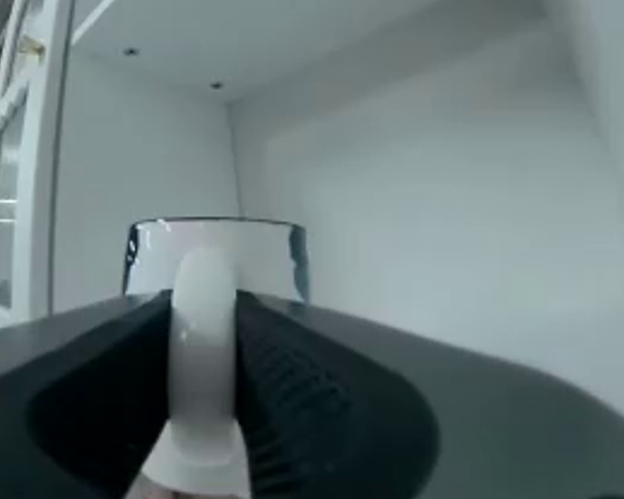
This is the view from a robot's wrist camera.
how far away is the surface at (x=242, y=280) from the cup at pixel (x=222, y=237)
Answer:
Roughly 1.6 centimeters in a straight line.
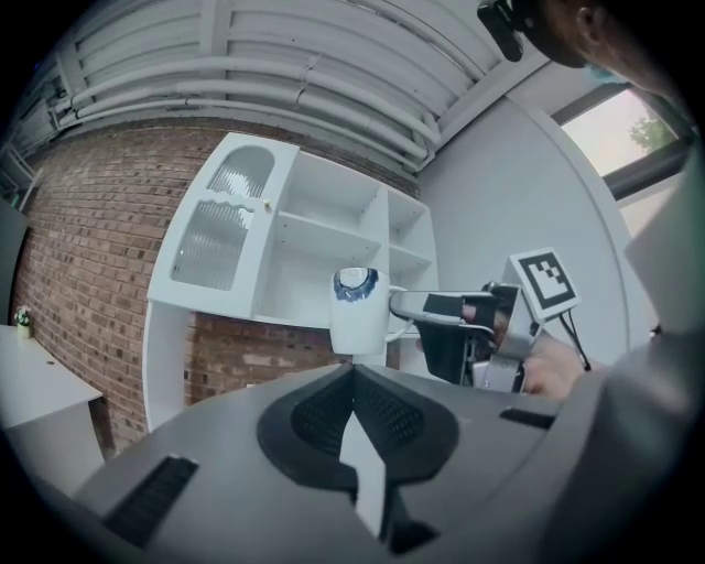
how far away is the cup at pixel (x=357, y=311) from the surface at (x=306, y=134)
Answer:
Roughly 144.1 centimeters in a straight line.
